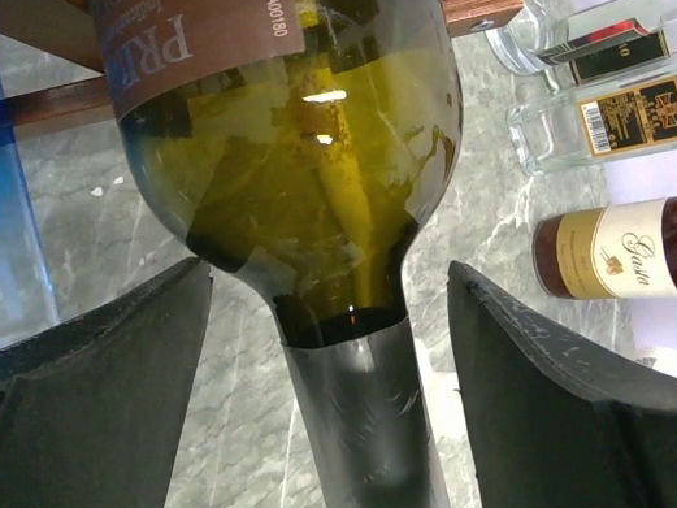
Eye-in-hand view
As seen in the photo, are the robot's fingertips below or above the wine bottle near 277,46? Below
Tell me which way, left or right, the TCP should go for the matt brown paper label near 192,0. Left
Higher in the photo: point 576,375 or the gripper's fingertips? The gripper's fingertips
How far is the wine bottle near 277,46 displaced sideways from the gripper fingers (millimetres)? 6 millimetres to the left
